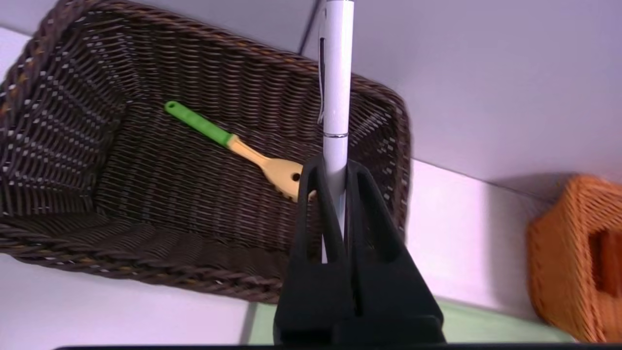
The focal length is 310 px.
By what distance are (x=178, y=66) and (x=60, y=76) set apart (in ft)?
0.295

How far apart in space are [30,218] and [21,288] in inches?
3.91

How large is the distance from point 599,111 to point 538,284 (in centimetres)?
20.7

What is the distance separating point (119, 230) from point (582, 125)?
0.424 m

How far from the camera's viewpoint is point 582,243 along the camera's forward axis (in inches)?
12.63

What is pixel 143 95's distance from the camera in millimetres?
317

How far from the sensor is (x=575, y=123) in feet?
0.956

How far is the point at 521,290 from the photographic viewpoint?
0.385 meters

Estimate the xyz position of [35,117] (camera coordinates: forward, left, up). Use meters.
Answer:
(0.220, 0.195, 0.042)

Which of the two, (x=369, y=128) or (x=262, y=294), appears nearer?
(x=262, y=294)

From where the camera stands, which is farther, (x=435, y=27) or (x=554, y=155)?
(x=554, y=155)

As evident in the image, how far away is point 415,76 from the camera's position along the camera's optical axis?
277mm

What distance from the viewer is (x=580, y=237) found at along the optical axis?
32.3 centimetres

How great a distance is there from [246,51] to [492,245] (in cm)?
37.2

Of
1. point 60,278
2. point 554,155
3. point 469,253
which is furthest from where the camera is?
point 469,253

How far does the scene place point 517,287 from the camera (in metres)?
0.386

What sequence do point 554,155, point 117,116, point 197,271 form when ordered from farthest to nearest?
point 554,155 > point 117,116 > point 197,271

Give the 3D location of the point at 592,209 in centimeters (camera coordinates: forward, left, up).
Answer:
(38.1, -34.7, -4.0)

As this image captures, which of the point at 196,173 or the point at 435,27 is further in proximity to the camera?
the point at 196,173

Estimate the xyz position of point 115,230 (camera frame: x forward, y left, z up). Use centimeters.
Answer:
(24.6, 15.4, -4.2)

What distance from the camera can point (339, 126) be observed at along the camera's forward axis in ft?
0.393

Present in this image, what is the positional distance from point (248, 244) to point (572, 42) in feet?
1.006

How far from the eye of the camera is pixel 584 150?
324mm
